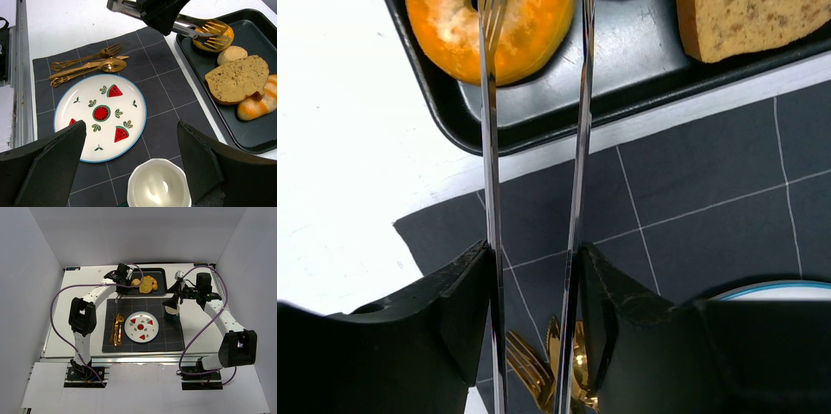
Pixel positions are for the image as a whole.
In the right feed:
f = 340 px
Would a 6.4 cm advance of the TCP along its approach vector fall short of the bread at (450,34)?
Yes

If we only count the gripper's forward direction, how far is the tray at (623,78) from the fingertips? Answer in a sentence.
The tray at (623,78) is 11 cm ahead.

how much left or right till im lined up with the tray at (623,78)
Tell me briefly.
For the tray at (623,78): 5 cm right.

